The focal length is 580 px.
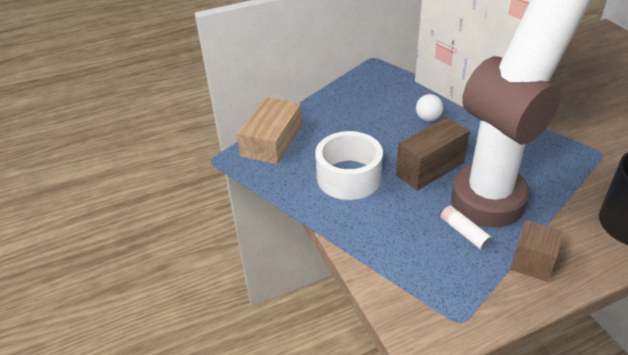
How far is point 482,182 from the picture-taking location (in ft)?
2.42

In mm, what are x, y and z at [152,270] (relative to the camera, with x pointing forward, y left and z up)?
(1669, 458, -265)

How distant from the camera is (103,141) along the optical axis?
83.92 inches

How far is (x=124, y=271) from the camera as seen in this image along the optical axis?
1.67 m

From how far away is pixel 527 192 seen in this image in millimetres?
754

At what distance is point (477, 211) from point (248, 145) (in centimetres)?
34.3

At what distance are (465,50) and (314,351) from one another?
0.87 meters

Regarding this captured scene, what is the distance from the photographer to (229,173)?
2.819ft

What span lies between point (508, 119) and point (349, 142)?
0.26 meters

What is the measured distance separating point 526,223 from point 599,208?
151 millimetres

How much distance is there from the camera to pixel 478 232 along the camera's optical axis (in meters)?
0.72

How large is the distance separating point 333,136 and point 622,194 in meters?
0.38

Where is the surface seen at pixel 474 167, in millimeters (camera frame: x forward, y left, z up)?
(742, -206, 13)

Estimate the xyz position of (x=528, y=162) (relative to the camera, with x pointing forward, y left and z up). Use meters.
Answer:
(0.851, -0.317, 0.023)

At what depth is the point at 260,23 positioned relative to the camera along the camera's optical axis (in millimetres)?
1069

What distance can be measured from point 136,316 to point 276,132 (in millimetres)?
920

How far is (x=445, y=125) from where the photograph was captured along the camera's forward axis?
828mm

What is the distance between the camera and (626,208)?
0.70 metres
